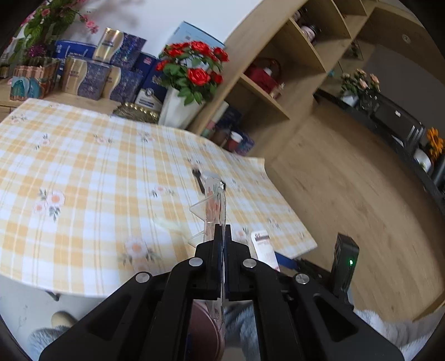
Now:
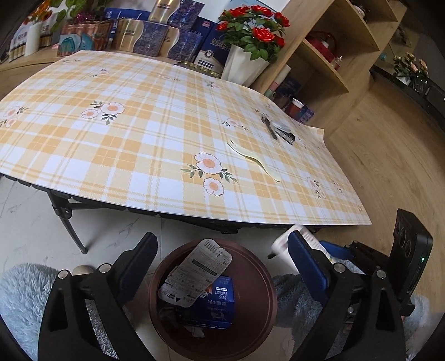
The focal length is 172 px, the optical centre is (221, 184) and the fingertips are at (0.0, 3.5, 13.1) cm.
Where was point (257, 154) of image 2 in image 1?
[181, 222]
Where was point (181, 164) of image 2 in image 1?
[115, 254]
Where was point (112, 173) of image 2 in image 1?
[70, 271]
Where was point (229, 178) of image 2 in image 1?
[154, 258]
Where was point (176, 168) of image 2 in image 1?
[112, 259]
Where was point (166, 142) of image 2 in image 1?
[101, 234]
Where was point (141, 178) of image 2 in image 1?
[90, 273]
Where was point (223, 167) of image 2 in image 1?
[148, 249]
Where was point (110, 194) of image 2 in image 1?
[73, 288]
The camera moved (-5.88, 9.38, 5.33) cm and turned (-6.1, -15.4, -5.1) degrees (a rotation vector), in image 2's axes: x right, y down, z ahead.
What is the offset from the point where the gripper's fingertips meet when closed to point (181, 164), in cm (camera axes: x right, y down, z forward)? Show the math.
Same point in image 1: (115, 254)
Lens distortion: too large to triangulate
Depth by eye ≈ 20.1 cm
Right of the camera ≈ -4.8 cm
Down from the camera ≈ -2.5 cm
From the fingertips = (right, down, depth) - fingertips = (-4.8, -2.5, 20.1) - (0.0, 3.5, 13.1) = (-4.8, -6.0, 7.0) cm
Would closing now pinch that exact spot? no
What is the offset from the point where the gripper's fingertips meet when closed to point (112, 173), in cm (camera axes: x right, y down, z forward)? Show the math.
Same point in image 1: (70, 271)
Lens distortion: too large to triangulate
Depth by eye ≈ 14.6 cm
Right of the camera ≈ -10.9 cm
Down from the camera ≈ -1.1 cm
From the fingertips = (right, down, depth) - fingertips = (-10.9, -1.1, 14.6) - (0.0, 3.5, 13.1) = (-10.9, -4.6, 1.5) cm
Would closing now pinch that exact spot? no
